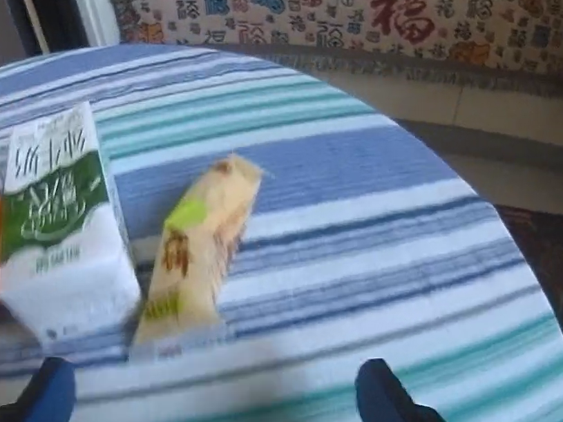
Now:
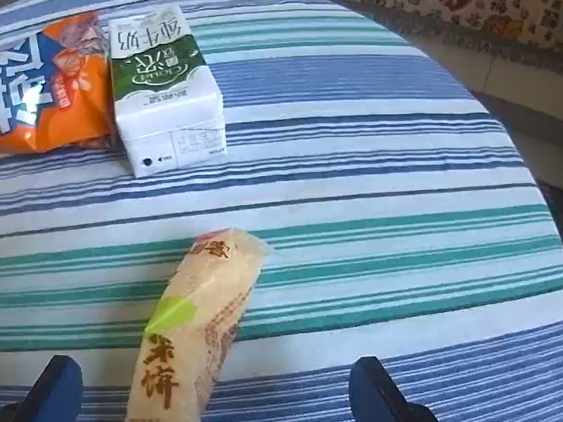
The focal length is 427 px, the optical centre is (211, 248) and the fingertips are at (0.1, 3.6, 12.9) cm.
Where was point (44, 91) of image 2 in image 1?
out of view
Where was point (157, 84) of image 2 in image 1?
[48, 237]
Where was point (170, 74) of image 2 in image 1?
[65, 220]
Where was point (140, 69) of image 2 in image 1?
[32, 211]
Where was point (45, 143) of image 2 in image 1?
out of view
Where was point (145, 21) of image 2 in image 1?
[50, 128]
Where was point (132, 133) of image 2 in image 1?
[22, 307]
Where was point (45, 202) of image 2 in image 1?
out of view
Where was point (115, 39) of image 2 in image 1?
[12, 161]
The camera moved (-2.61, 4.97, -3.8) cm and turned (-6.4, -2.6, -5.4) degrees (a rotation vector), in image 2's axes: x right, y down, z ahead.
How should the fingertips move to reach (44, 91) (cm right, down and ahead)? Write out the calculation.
Match in image 1: out of view, so can't triangulate
Estimated depth ≈ 19.6 cm
Right of the camera ≈ -8.6 cm
Down from the camera ≈ -8.1 cm
From the fingertips = (right, down, depth) - fingertips = (-8.6, -8.1, 19.6) - (0.1, 3.6, 12.9) = (-8.7, -11.7, 6.7) cm
Between the fingers? no
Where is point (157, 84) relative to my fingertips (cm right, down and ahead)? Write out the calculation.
Match in image 1: (48, 237)
Lens distortion: too large to triangulate
Estimated depth ≈ 18.5 cm
Right of the camera ≈ -2.5 cm
Down from the camera ≈ -7.6 cm
From the fingertips = (right, down, depth) - fingertips = (-2.5, -7.6, 18.5) - (0.1, 3.6, 12.9) = (-2.6, -11.2, 5.6) cm
Between the fingers? no
